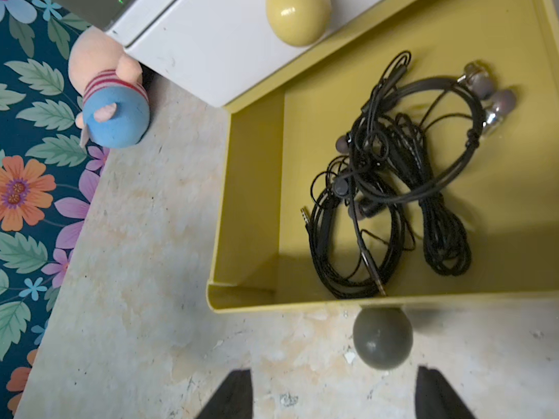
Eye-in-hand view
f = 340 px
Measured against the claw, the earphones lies right.
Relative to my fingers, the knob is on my right.
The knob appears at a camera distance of 15.5 cm.
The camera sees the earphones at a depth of 21.7 cm.
